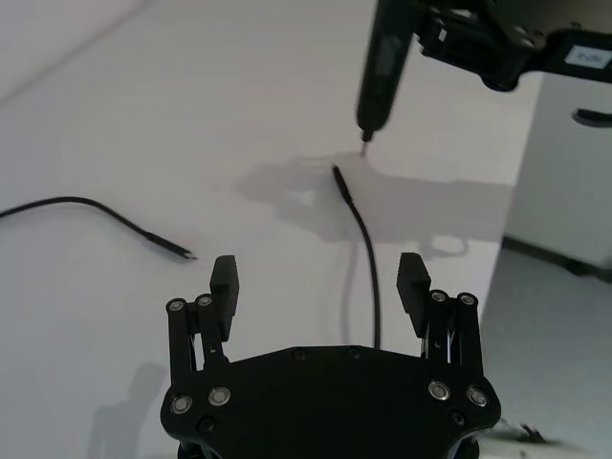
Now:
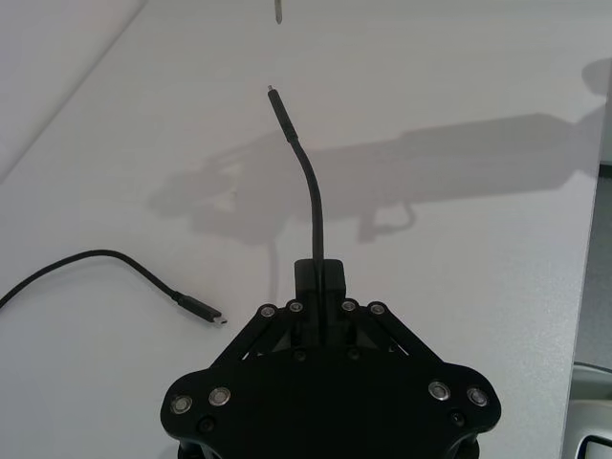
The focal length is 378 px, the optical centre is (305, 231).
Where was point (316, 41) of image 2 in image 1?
[305, 74]
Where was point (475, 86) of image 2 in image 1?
[429, 141]
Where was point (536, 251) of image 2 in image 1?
[457, 275]
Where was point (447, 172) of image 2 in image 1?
[397, 202]
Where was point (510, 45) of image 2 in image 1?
[459, 116]
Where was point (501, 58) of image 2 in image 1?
[452, 124]
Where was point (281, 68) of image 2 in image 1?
[271, 88]
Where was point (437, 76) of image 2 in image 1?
[401, 126]
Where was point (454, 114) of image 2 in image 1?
[410, 158]
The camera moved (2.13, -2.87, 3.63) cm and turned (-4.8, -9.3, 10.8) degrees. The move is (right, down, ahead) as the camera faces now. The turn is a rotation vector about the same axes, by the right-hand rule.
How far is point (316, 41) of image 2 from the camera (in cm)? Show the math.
In image 1: (305, 74)
Lens distortion: small
With the camera's turn undone = (305, 74) rotated by (4.8, 9.3, -10.8) degrees = (334, 31)
Parallax in x = 334 − 316 = 18 px
Pixels from centre = 334 − 305 = 29 px
Depth = (focal length × move right − pixels from centre × move ahead) ÷ parallax = (378 × 2.13 − 29 × 3.63) ÷ 18 = (805.14 − 105.27) ÷ 18 = 699.87 ÷ 18 = 38.9 cm
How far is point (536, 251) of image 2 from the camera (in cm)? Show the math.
In image 1: (457, 275)
Lens distortion: small
With the camera's turn undone = (457, 275) rotated by (4.8, 9.3, -10.8) degrees = (536, 208)
Parallax in y = 208 − 251 = -43 px
Pixels from centre = 208 − 231 = -23 px
Depth = (focal length × move down − pixels from centre × move ahead) ÷ parallax = (378 × (-2.87) − (-23) × 3.63) ÷ (-43) = (-1084.86 − (-83.49)) ÷ (-43) = -1001.37 ÷ (-43) = 23.3 cm
